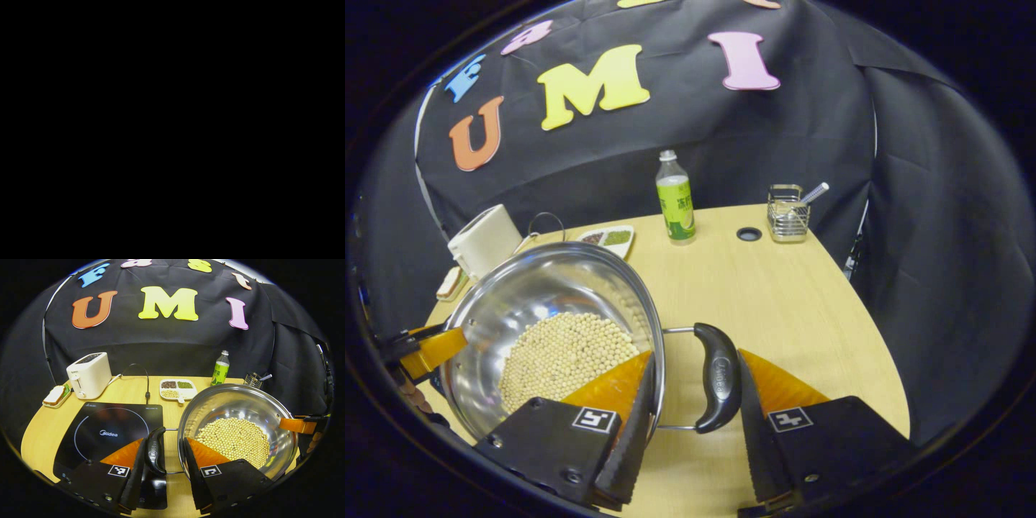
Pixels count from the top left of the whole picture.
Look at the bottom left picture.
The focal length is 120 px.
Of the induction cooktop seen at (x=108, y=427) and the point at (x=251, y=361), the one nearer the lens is the induction cooktop seen at (x=108, y=427).
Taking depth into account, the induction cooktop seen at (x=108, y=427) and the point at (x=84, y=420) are 8 cm apart.
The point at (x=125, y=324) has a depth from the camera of 49 cm.
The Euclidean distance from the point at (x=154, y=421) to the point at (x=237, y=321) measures 78 cm.
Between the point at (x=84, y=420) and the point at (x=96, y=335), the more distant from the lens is the point at (x=96, y=335).
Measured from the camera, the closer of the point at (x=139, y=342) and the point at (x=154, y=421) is the point at (x=154, y=421).
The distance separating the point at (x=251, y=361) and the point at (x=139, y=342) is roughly 73 cm.
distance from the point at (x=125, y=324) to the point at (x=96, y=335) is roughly 18 cm
